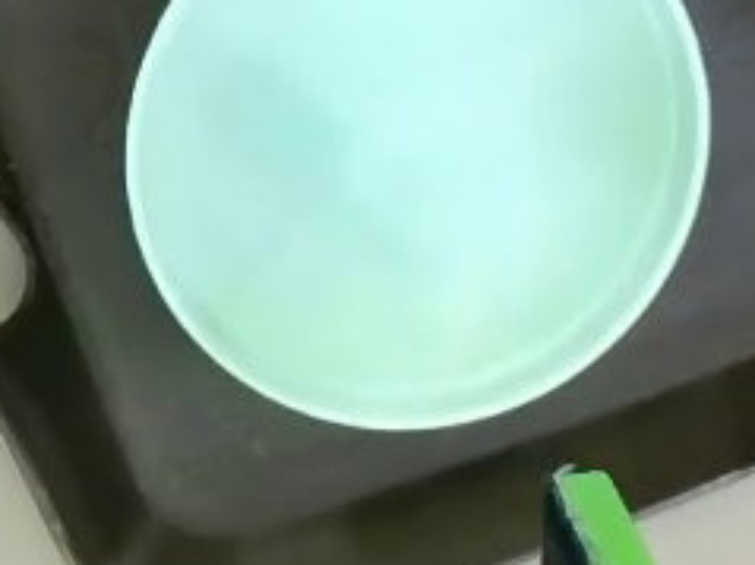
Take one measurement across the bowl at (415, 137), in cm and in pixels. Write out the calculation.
True size ~ 11.5 cm
Edges: (124, 142), (709, 142)
Apparent size = 709 - 124 = 585 px
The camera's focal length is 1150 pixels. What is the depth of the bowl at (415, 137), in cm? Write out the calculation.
Depth = focal length * true size / apparent size = 1150 * 11.5 / 585 = 22.6 cm
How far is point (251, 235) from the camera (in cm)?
22.9
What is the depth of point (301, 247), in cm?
23.5
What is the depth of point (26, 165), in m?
0.258
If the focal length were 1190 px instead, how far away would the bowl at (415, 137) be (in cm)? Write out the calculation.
Depth = focal length * true size / apparent size = 1190 * 11.5 / 585 = 23.4 cm
